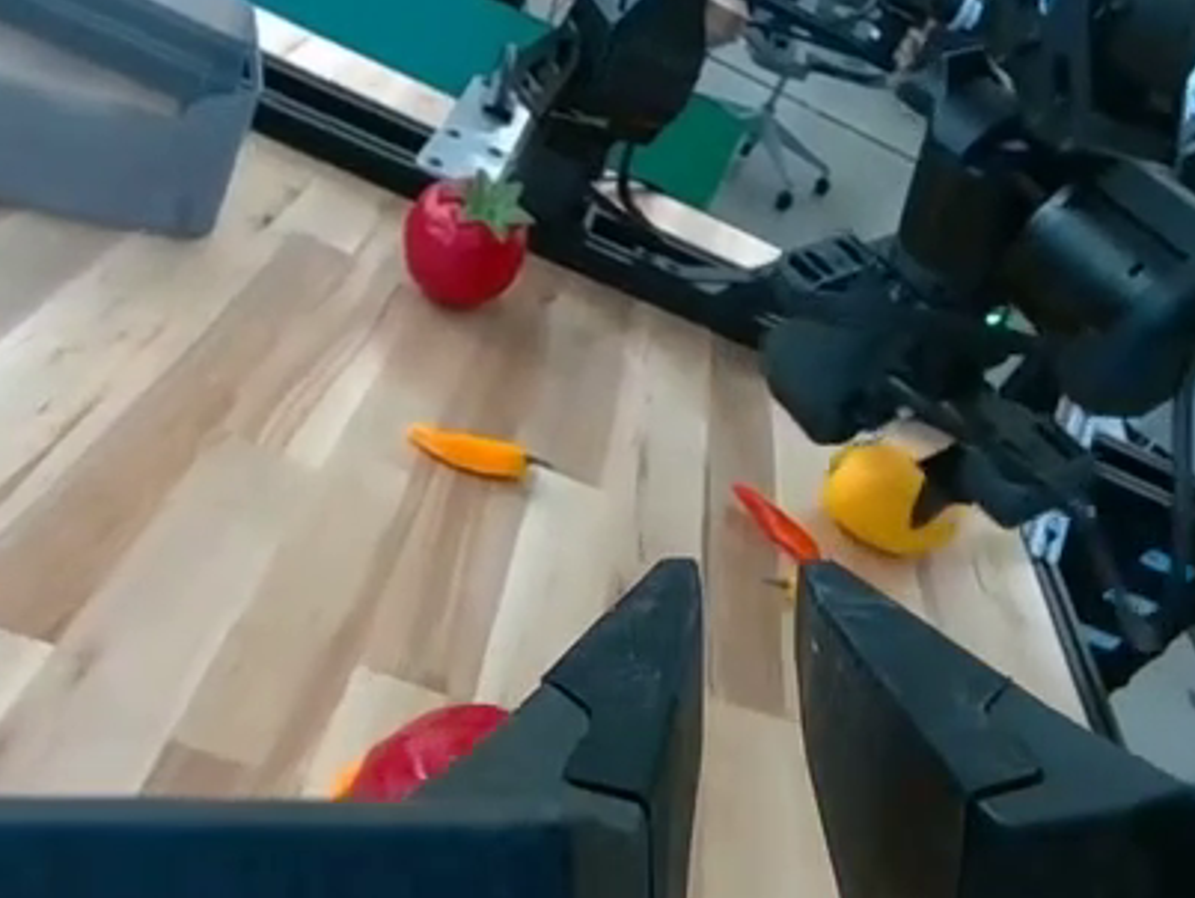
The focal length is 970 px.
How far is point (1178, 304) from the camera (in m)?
0.313
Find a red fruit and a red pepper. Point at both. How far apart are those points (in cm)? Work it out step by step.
Red fruit: pixel (468, 236), depth ~ 50.4 cm
Red pepper: pixel (777, 524), depth ~ 49.9 cm
Offset across the image ~ 22.0 cm
Depth offset = 50.4 - 49.9 = 0.5 cm
Total distance = sqrt(offset across the image**2 + depth offset**2) = sqrt(22.0**2 + 0.5**2) = 22.0 cm
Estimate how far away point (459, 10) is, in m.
1.443
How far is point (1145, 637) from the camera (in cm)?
75.9
